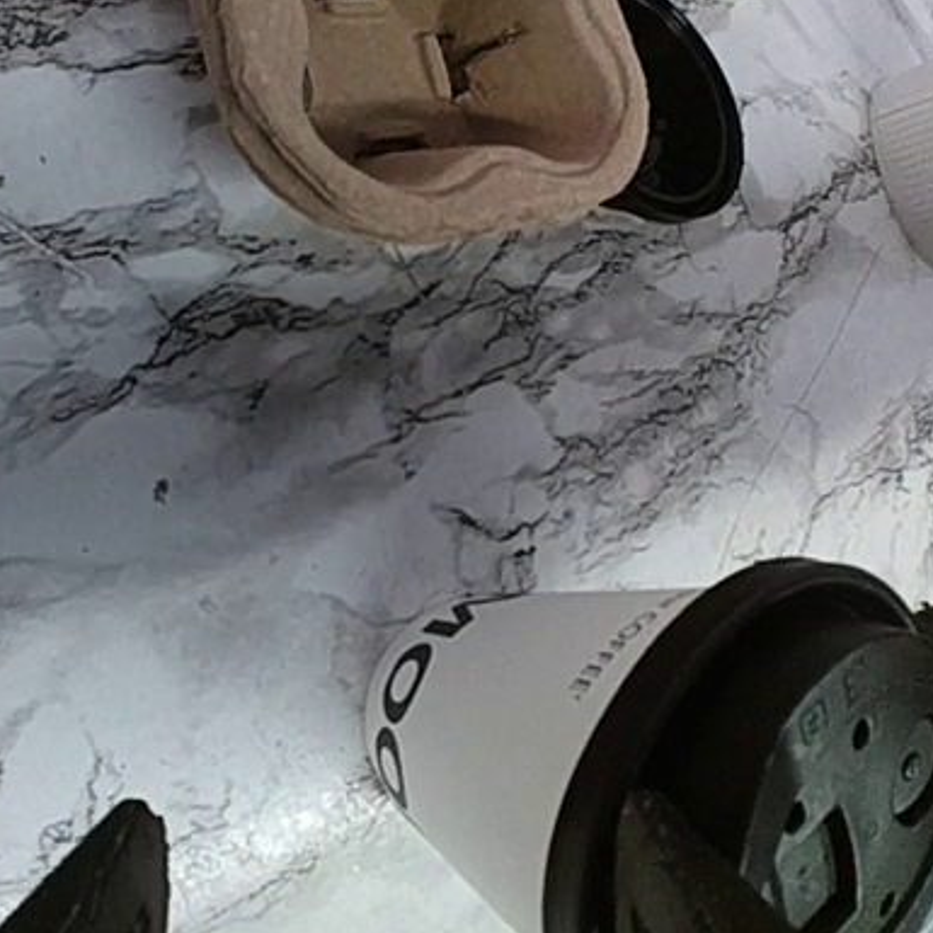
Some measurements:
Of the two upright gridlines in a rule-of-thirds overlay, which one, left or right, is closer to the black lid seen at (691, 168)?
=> right
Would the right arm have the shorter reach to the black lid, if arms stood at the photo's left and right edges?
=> yes
